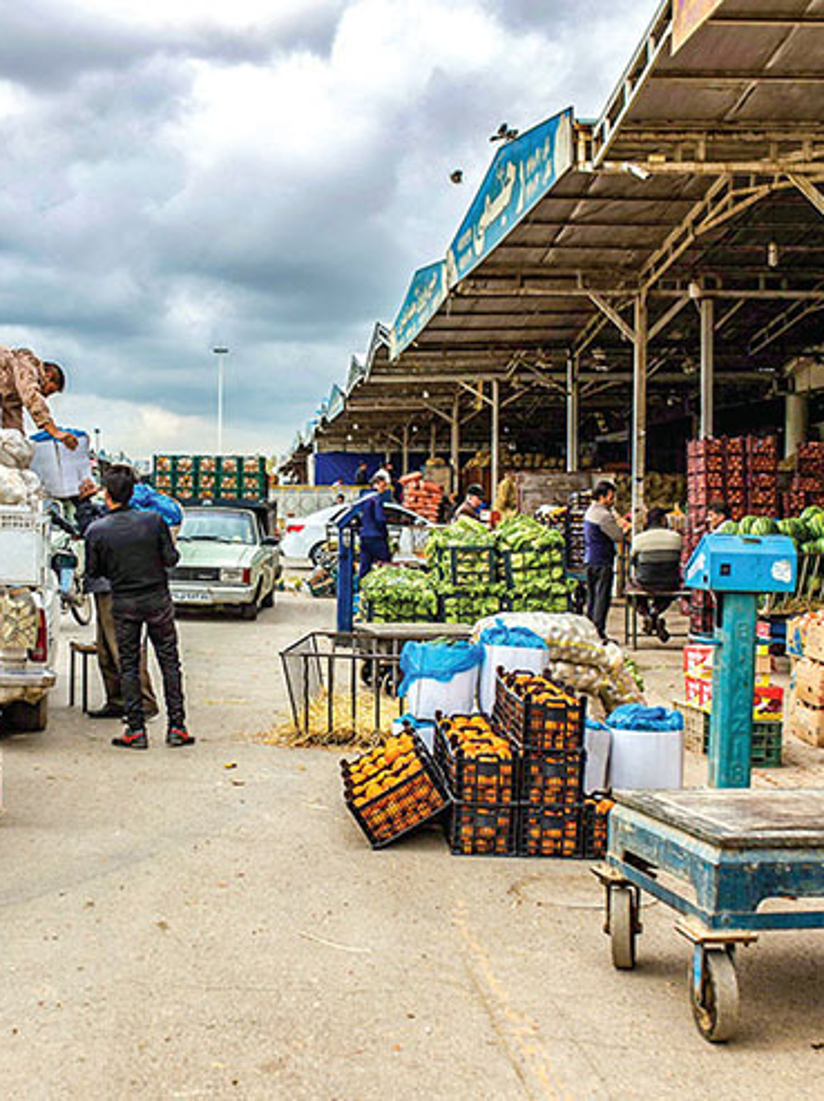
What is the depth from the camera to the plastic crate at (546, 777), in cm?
641.4
